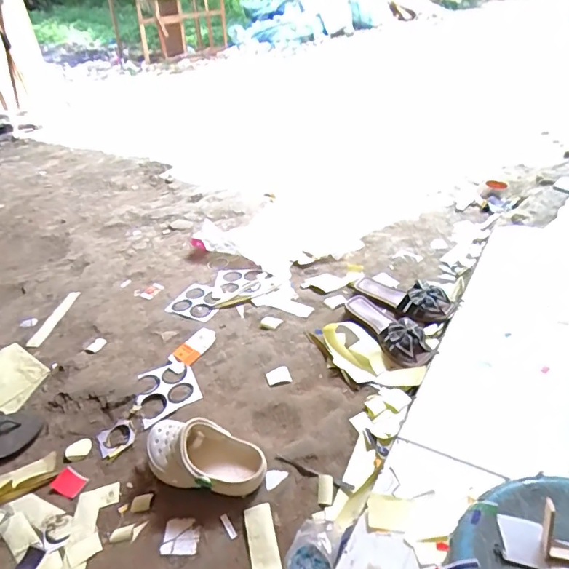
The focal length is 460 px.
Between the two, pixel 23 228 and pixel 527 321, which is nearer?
pixel 527 321

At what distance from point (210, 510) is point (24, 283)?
97.4cm

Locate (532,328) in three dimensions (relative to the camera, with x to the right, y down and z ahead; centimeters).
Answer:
(47.4, 8.4, 88.4)

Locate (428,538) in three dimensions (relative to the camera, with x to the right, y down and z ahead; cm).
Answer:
(18.3, 32.2, 58.9)

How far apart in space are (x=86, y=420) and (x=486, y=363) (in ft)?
2.681

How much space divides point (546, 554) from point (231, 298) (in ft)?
3.081

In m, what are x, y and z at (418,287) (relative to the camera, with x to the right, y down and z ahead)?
(0.318, 0.006, 1.099)

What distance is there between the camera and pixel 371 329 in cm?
106.1

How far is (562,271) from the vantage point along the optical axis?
39.99 inches

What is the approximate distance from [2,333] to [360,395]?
95.6cm

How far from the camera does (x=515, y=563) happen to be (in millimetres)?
412

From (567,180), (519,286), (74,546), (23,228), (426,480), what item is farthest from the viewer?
(23,228)

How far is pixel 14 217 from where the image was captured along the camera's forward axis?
69.32 inches

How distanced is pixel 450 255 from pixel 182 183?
1.121m

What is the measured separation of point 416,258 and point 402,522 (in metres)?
0.811

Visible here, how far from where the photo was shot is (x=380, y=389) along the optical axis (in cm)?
94.3

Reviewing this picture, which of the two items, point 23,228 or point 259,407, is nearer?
point 259,407

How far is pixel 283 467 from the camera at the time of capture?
80.8 centimetres

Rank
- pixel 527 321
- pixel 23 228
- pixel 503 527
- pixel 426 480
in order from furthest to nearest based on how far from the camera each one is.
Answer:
pixel 23 228 → pixel 527 321 → pixel 426 480 → pixel 503 527

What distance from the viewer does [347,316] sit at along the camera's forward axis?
1.108 m

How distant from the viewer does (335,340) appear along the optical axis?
105.1 cm

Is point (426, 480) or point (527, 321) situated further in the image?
point (527, 321)

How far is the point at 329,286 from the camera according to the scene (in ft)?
4.106
